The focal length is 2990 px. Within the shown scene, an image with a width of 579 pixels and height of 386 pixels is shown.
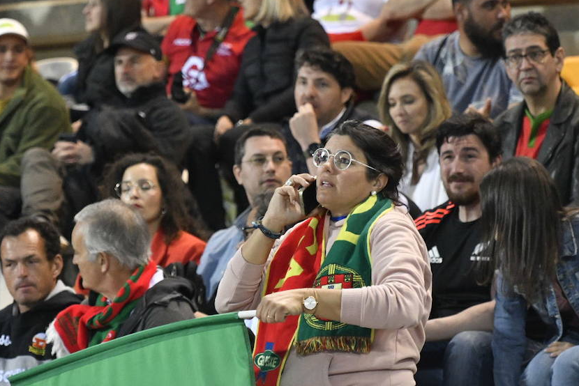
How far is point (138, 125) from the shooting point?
46.3ft

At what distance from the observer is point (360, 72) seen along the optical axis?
15418 mm

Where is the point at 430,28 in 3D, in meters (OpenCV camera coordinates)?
(0.75, -0.87, 15.87)

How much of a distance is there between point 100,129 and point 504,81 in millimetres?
1969

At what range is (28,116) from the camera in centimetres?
1563

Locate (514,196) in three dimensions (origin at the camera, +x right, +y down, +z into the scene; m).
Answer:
(0.76, 0.01, 10.15)

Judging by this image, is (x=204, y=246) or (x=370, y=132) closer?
(x=370, y=132)

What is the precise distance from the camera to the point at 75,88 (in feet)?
58.1

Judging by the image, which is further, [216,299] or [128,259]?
[128,259]

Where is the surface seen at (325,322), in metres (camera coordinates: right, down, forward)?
(0.09, 0.31, 7.22)

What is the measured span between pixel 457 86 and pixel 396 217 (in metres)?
6.70

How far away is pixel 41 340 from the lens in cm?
1110

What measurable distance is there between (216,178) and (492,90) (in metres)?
1.74

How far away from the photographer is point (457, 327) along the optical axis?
34.8ft

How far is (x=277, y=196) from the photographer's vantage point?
24.8 feet

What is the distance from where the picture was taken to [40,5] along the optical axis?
21.5 m

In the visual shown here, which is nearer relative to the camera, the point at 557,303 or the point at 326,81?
the point at 557,303

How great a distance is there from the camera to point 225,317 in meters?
7.13

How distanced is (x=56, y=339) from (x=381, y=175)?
318 centimetres

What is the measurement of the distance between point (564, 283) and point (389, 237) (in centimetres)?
303

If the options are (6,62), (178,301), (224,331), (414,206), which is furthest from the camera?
(6,62)

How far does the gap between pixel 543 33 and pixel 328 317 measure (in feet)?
17.4

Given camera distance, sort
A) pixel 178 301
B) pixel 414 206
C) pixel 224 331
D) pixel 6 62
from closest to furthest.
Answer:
1. pixel 224 331
2. pixel 178 301
3. pixel 414 206
4. pixel 6 62
